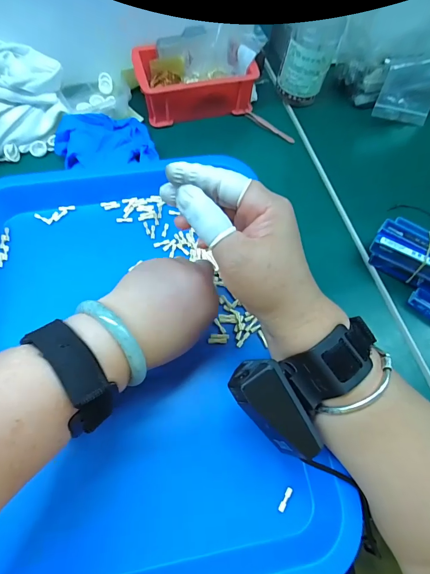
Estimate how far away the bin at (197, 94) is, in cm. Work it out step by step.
Edge pixels: (134, 74), (259, 74)
Real size: about 16.6 cm
Size in pixels = 259 - 134 = 125 px
Focal length: about 340 px
Depth = focal length * real size / size in pixels = 340 * 16.6 / 125 = 45.2 cm
